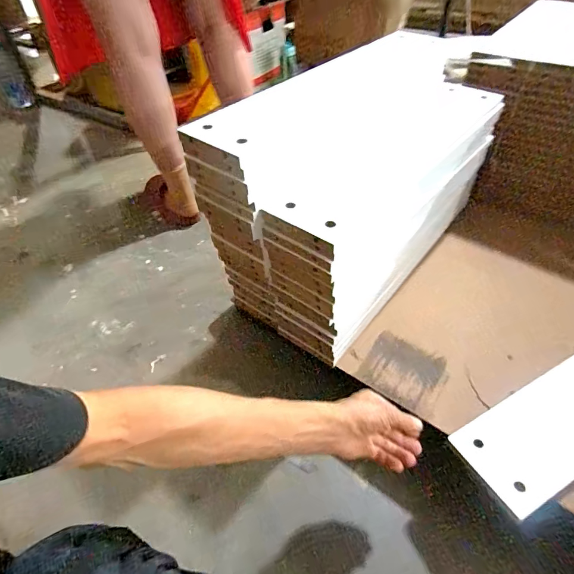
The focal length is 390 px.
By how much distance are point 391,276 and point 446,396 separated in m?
0.210

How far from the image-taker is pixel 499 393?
1.924 ft

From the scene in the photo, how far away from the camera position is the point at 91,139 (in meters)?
1.601

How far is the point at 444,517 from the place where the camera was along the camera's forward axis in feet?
1.877

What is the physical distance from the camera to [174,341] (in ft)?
2.755

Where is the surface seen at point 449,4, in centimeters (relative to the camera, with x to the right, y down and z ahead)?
(88.8, -154.7, 214.1)

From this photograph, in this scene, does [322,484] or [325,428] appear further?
[322,484]

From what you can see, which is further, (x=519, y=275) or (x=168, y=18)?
(x=168, y=18)

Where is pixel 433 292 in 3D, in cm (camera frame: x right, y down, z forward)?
(27.8, 1.0, 74.1)

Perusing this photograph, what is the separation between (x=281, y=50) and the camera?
1.819m

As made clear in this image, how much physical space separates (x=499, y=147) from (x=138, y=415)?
0.850 metres

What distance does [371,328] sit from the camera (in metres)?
0.687

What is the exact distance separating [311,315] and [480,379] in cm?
28.4

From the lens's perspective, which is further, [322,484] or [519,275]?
[519,275]

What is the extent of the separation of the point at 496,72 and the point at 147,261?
88.4 centimetres

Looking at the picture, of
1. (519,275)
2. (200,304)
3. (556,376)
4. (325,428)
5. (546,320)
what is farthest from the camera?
(200,304)

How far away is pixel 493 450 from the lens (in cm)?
51.8

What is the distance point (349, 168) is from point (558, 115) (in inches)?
18.58

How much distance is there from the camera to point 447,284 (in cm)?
75.3

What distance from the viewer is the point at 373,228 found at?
1.990 ft

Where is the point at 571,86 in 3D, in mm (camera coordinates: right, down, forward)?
(523, -369, 720)

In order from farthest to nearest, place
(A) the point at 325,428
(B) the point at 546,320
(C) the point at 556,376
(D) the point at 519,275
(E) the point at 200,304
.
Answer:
(E) the point at 200,304
(D) the point at 519,275
(B) the point at 546,320
(C) the point at 556,376
(A) the point at 325,428

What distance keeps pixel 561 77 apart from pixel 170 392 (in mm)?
862
